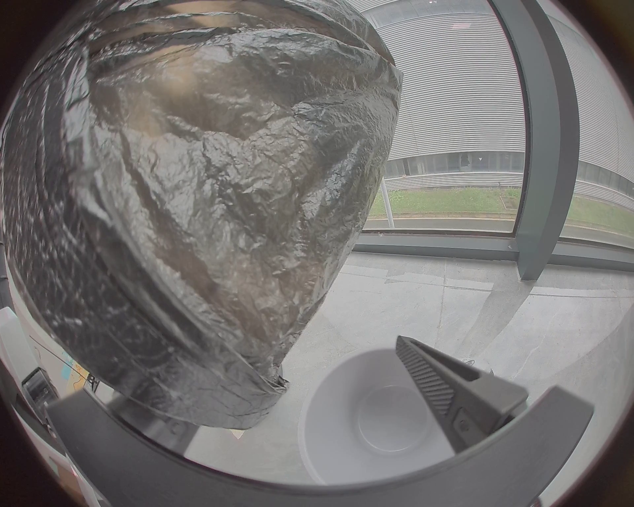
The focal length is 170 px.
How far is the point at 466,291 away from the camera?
0.381 meters

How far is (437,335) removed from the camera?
34.9 centimetres

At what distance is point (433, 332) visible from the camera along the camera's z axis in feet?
1.182

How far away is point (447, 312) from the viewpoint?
0.375 meters

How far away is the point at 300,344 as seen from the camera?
1.654 ft

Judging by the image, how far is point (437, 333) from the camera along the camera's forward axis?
354 millimetres

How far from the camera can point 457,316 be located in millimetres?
354
